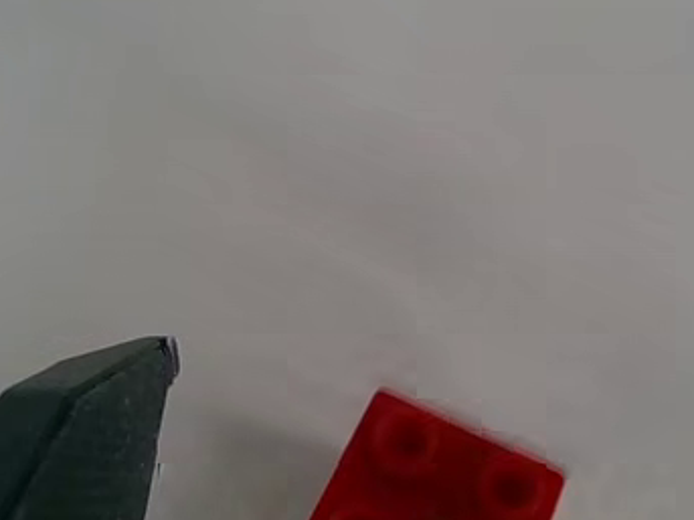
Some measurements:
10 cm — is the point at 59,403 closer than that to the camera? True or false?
True
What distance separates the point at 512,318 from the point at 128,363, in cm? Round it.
A string stretched from the point at 512,318 to the point at 128,363 would measure 9 cm.
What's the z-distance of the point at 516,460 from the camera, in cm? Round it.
The z-distance from the camera to the point at 516,460 is 12 cm.
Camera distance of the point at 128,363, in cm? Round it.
The depth of the point at 128,363 is 9 cm.
